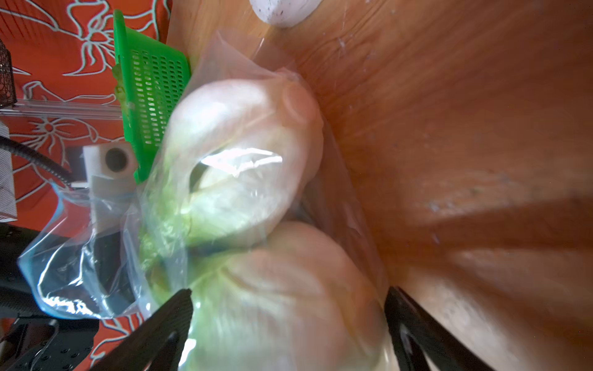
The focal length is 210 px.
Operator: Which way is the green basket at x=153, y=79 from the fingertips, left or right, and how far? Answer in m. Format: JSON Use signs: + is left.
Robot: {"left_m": 0.214}
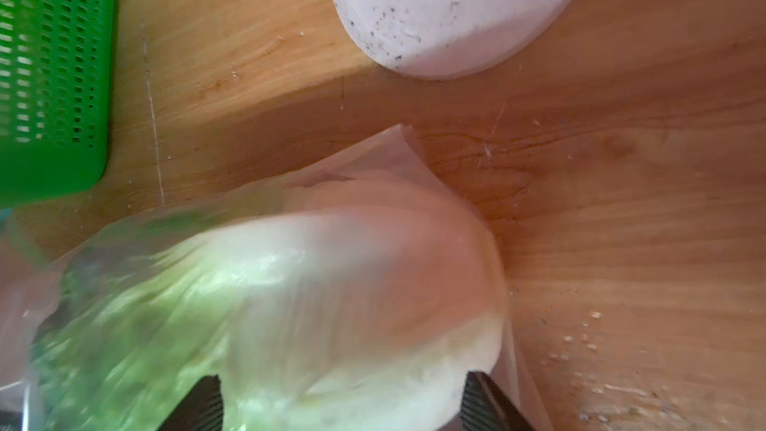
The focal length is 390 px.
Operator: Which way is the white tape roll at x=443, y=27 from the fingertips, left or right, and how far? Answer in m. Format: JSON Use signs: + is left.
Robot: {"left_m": -0.043}
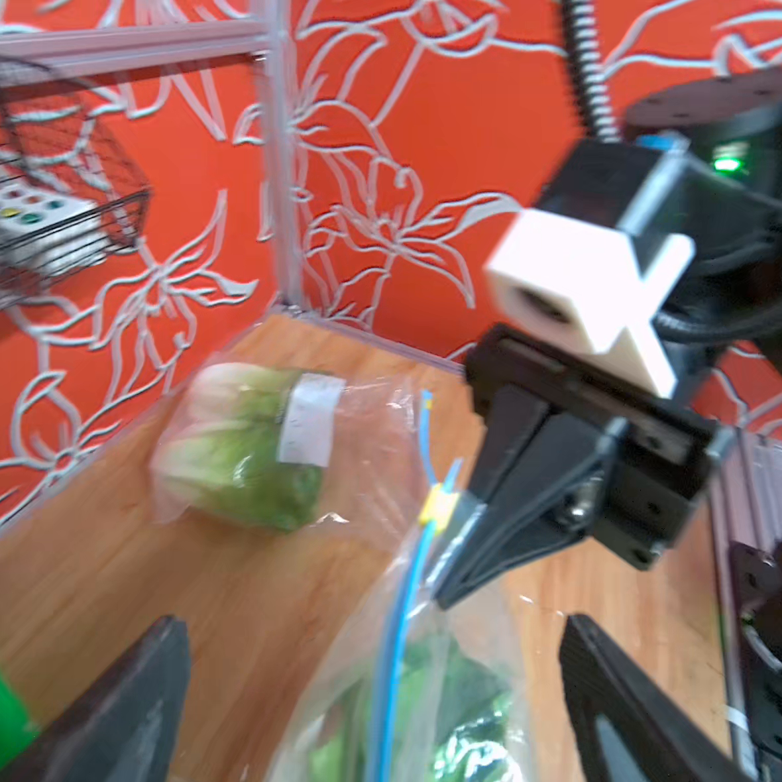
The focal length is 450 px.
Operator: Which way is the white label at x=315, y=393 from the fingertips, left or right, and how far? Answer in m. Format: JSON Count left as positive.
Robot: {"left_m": 0.073}
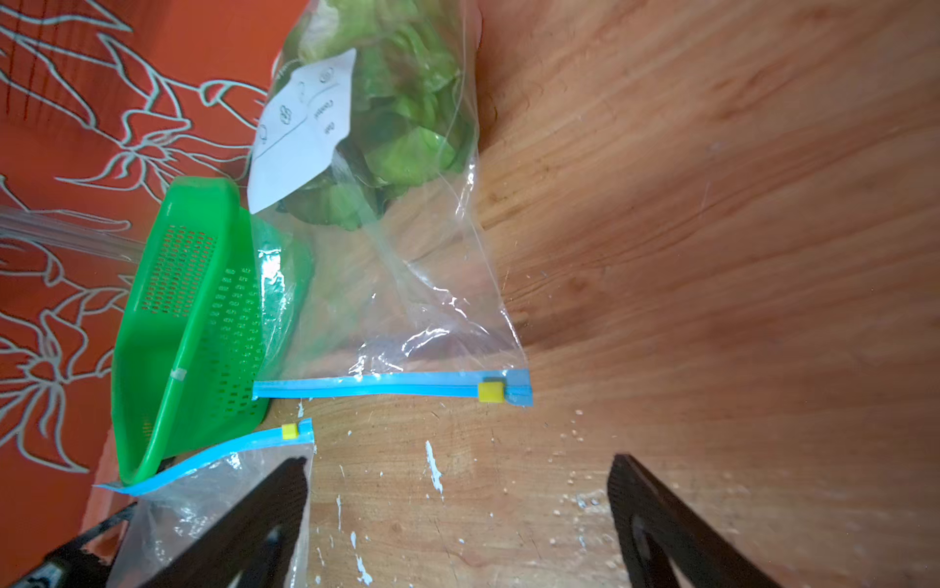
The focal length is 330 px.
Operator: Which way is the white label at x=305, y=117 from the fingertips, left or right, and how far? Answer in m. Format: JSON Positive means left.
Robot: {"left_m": 0.097}
